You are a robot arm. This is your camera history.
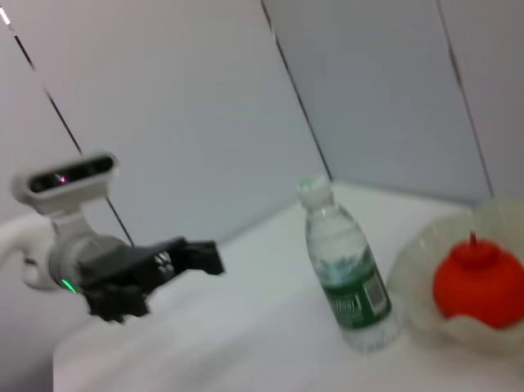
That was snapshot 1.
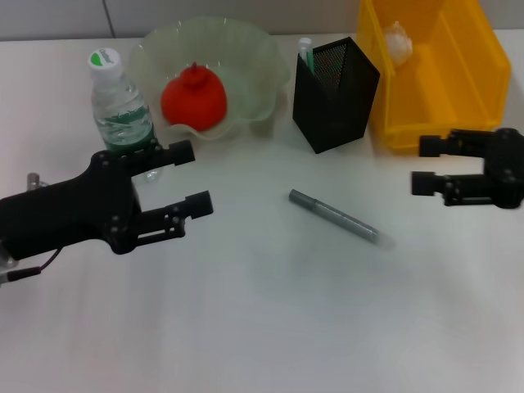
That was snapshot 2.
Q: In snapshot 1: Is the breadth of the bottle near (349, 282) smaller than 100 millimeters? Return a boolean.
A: True
